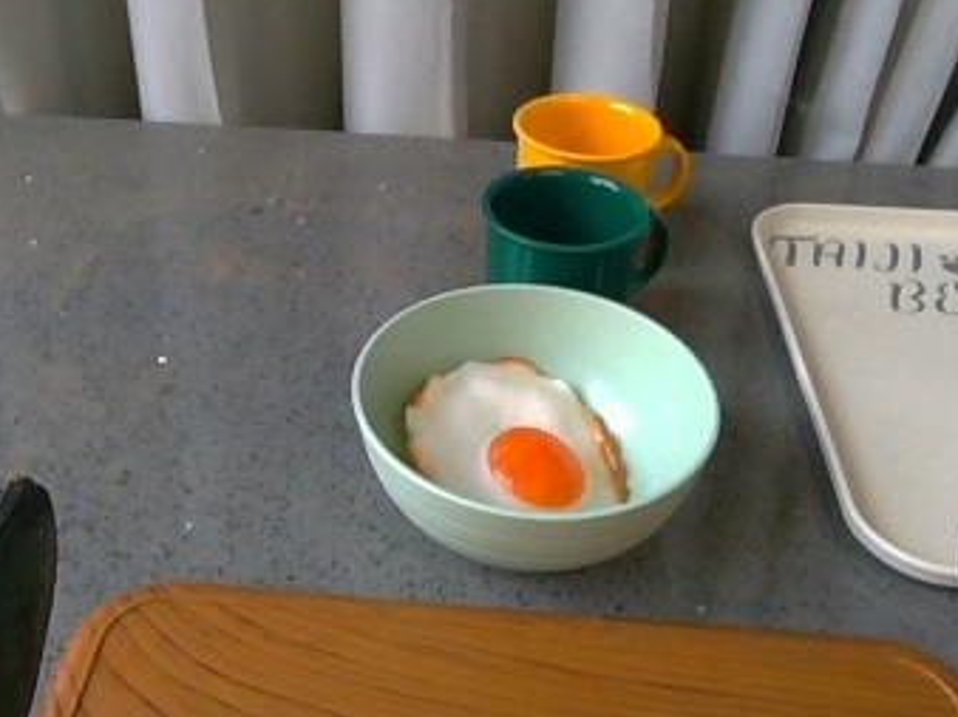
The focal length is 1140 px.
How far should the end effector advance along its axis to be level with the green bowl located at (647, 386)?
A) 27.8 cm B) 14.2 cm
A

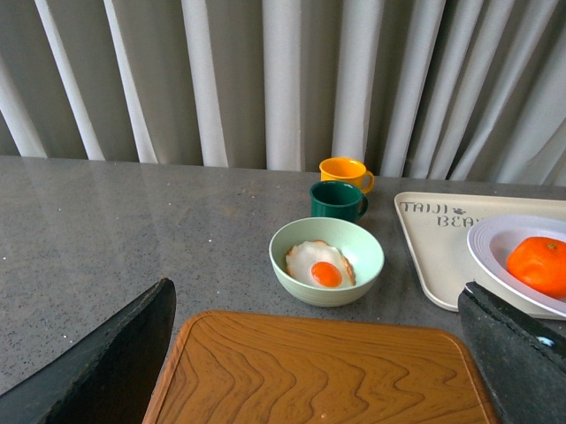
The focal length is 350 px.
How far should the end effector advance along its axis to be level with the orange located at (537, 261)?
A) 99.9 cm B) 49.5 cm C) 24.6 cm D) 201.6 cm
C

